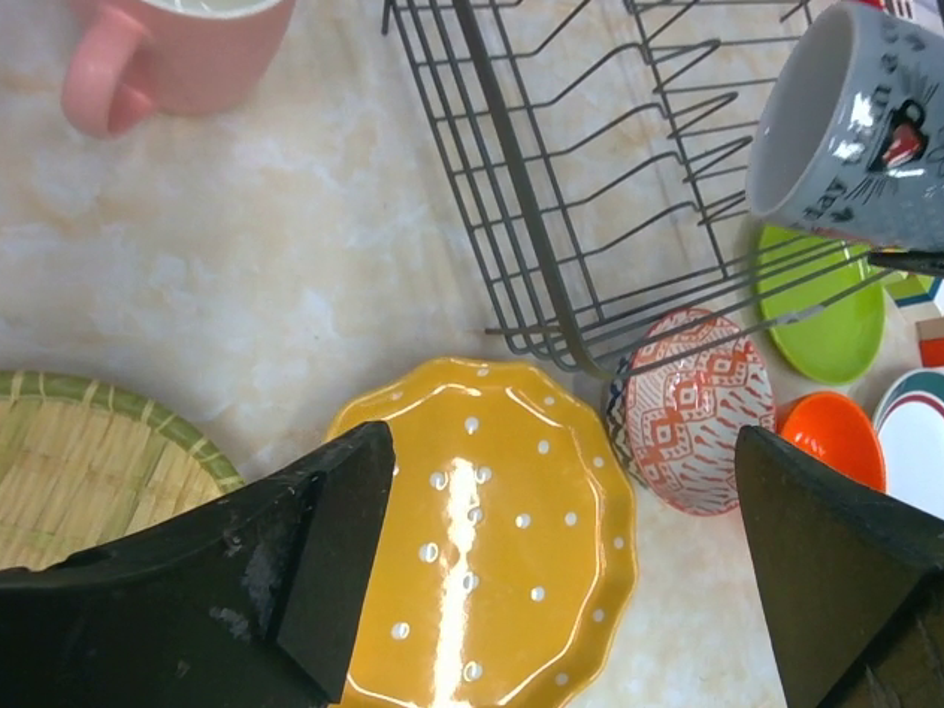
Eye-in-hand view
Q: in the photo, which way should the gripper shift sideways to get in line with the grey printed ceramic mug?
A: right
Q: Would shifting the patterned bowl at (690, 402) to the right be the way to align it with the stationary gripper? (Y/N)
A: N
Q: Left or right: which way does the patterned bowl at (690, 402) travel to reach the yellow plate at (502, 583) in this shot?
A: left
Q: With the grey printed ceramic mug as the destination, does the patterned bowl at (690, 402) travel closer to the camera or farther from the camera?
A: closer
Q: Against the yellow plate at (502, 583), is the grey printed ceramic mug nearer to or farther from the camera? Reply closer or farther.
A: closer
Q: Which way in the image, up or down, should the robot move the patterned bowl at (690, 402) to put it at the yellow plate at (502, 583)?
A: down
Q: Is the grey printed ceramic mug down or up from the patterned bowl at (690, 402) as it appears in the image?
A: up
